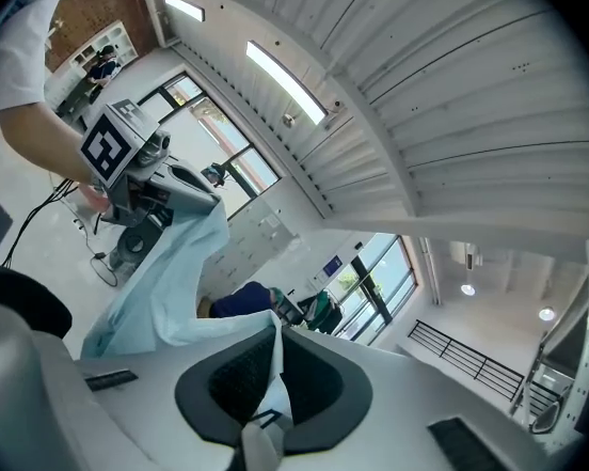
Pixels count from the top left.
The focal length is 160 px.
In camera coordinates, the surface at <255, 221> has a depth of 250 centimeters.
The distance from the camera to the surface at <301, 126> is 213 centimeters.
The surface at <223, 257> and the surface at <375, 331> are 545 centimeters apart.
The vector from the surface at <251, 114> to the surface at <301, 126> has a length of 119 centimeters.
Measured point to point, the surface at <255, 221> and the surface at <275, 246> are 52 centimeters apart.
Relative to the camera, the surface at <292, 283> sits at a depth of 320 centimeters.
